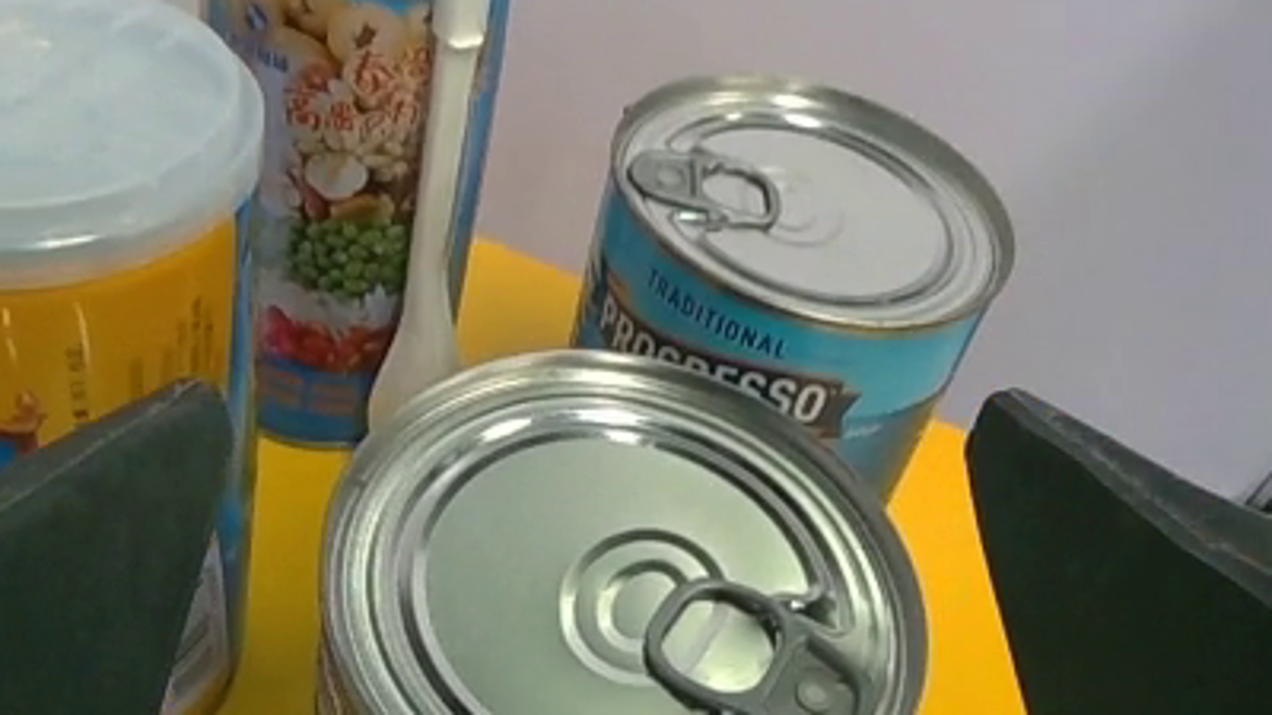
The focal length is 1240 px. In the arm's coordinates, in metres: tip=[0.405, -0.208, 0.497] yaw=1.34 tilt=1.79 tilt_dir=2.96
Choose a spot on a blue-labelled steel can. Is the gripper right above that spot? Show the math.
Blue-labelled steel can: at (624, 656)
Going straight down, the gripper lands at: (530, 583)
Error right in the image ≈ 0.013 m
Error up in the image ≈ -0.009 m
Image right, in the arm's axes = (cos(yaw), sin(yaw)) = (cos(1.34), sin(1.34)) = (0.229, 0.973)
Image up, in the arm's axes = (-sin(yaw), cos(yaw)) = (-0.973, 0.229)
Move = error right * image right + error up * image up = 0.013 * (0.229, 0.973) + (-0.009) * (-0.973, 0.229) = (0.012, 0.011) m
New position = tip + move = (0.405, -0.208) + (0.012, 0.011) = (0.417, -0.197) m
Distance to move = sqrt(0.012^2 + 0.011^2) = 0.016 m
Lined up (within 0.02 m)? 0.016 < 0.02, so yes
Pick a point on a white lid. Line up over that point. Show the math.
White lid: at (11, 119)
Going straight down, the gripper lands at: (530, 583)
Error right in the image ≈ -0.081 m
Error up in the image ≈ 0.039 m
Image right, in the arm's axes = (cos(yaw), sin(yaw)) = (cos(1.34), sin(1.34)) = (0.229, 0.973)
Image up, in the arm's axes = (-sin(yaw), cos(yaw)) = (-0.973, 0.229)
Move = error right * image right + error up * image up = -0.081 * (0.229, 0.973) + 0.039 * (-0.973, 0.229) = (-0.056, -0.070) m
New position = tip + move = (0.405, -0.208) + (-0.056, -0.070) = (0.349, -0.278) m
Distance to move = sqrt((-0.056)^2 + (-0.070)^2) = 0.090 m
Already lined up (within 0.02 m)? 0.090 >= 0.02, so no
